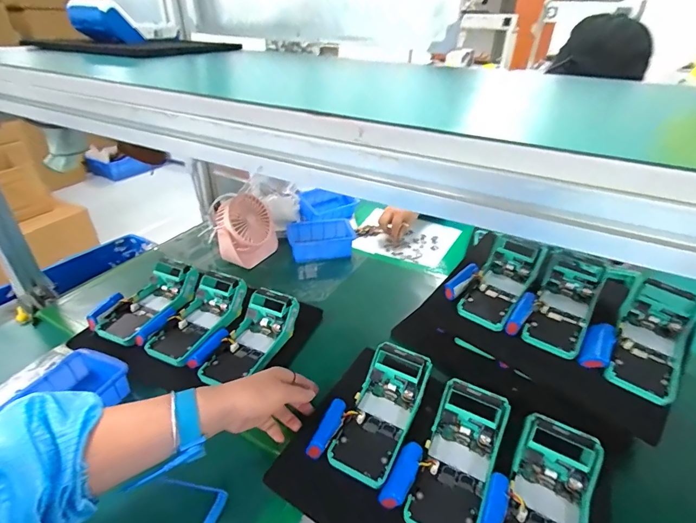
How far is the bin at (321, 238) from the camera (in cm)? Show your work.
Edges: (288, 243), (355, 235)
Real size ≈ 15.5 cm
Size in pixels = √((355 − 288)² + (243 − 235)²) = 67 px
Focal length ≈ 380 px
Distance from the camera = focal length × real size ÷ size in pixels = 380 × 15.5 ÷ 67 = 87.9 cm
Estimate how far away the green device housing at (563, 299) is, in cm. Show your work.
Edges: (583, 256), (547, 352)
Real size ≈ 15.8 cm
Size in pixels = √((583 − 547)² + (352 − 256)²) = 103 px
Distance from the camera = focal length × real size ÷ size in pixels = 380 × 15.8 ÷ 103 = 58.3 cm
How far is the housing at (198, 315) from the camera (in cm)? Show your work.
Edges: (237, 278), (163, 362)
Real size ≈ 18.2 cm
Size in pixels = √((237 − 163)² + (362 − 278)²) = 112 px
Distance from the camera = focal length × real size ÷ size in pixels = 380 × 18.2 ÷ 112 = 61.8 cm
